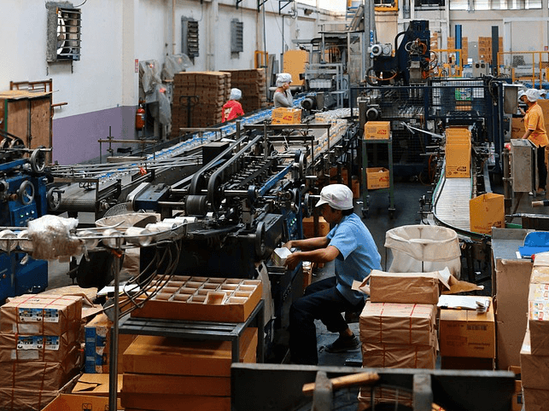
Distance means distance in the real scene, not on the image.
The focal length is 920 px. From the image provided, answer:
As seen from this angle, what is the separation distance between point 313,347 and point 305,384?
3.43 metres

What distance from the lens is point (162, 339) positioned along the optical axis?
4.71m

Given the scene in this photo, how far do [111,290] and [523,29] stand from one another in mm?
28851

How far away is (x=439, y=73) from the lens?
61.9 ft

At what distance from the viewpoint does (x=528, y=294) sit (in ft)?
15.5

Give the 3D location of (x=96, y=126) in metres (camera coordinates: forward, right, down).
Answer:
(16.49, -3.23, -1.44)

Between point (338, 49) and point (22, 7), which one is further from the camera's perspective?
point (338, 49)

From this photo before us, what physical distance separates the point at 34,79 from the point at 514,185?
8119mm

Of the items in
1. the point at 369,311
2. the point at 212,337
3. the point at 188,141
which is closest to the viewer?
the point at 212,337

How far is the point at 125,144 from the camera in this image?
57.2ft

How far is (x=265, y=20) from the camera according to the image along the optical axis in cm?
2785

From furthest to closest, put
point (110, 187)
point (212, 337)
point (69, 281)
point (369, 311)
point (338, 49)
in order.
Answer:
point (338, 49)
point (69, 281)
point (110, 187)
point (369, 311)
point (212, 337)

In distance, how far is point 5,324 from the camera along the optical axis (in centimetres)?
555

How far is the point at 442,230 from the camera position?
23.5ft

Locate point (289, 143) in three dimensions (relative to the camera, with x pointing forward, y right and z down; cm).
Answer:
(945, 14, -63)

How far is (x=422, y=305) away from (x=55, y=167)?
13.6 ft

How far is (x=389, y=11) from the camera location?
71.3 ft

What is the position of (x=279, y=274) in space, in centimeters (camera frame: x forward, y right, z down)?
(609, 3, 46)

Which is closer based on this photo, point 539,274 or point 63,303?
point 539,274

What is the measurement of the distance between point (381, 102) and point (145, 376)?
984 cm

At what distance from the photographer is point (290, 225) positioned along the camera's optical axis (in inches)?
259

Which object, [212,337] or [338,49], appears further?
[338,49]

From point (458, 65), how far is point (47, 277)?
16.0 meters
